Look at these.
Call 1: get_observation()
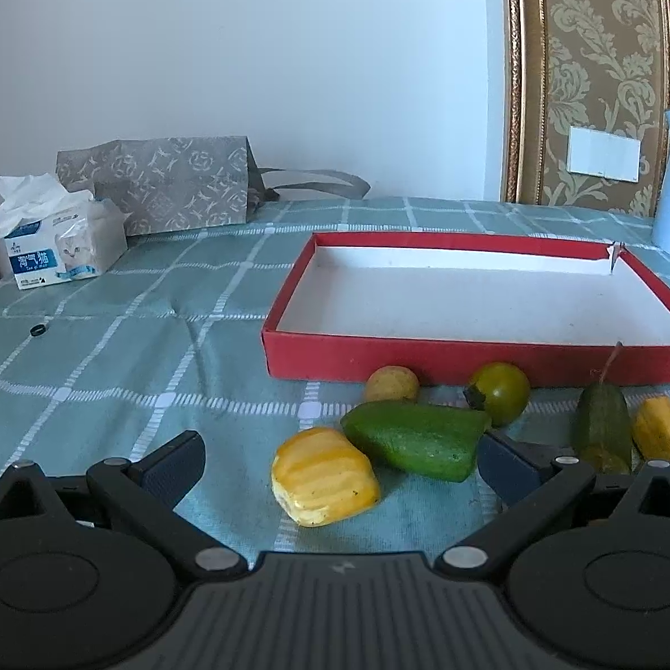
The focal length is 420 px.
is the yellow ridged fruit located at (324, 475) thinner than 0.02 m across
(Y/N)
N

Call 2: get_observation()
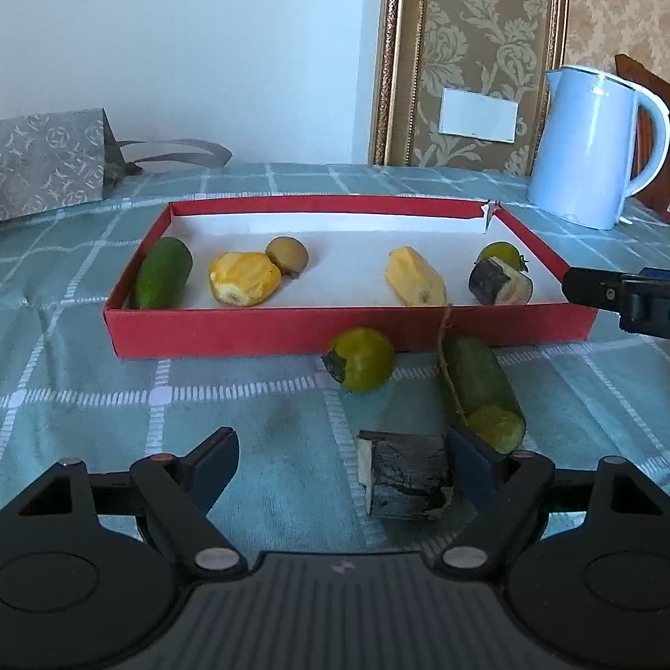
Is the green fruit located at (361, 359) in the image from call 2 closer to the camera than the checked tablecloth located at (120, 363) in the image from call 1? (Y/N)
Y

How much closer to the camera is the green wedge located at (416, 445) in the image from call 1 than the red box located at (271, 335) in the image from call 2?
0.046 m

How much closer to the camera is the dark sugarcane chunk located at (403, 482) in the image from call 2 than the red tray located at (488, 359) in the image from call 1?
0.093 m

